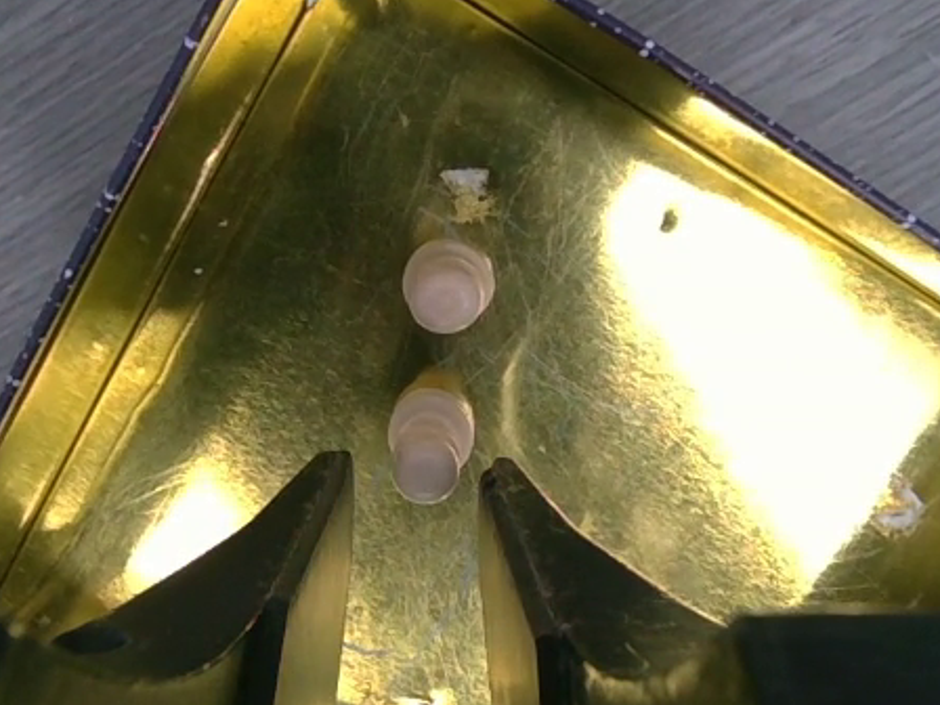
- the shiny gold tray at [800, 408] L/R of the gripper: right
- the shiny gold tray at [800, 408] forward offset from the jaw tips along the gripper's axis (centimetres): 2
